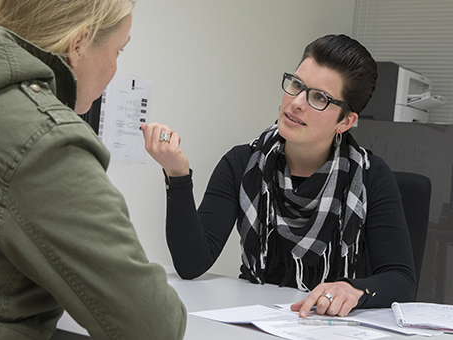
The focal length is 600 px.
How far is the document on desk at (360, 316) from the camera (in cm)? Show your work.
Opposite edges: (285, 304), (438, 335)
Actual size across the view: about 32.7 cm
Size in the image = sqrt((438 - 285)^2 + (335 - 304)^2) = 156 px
Depth = focal length * actual size / size in the image = 600 * 32.7 / 156 = 125.8 cm
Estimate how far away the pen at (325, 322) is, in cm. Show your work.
Opposite edges: (297, 322), (358, 322)
Actual size across the view: about 11.9 cm
Size in the image = 358 - 297 = 61 px
Depth = focal length * actual size / size in the image = 600 * 11.9 / 61 = 117.0 cm
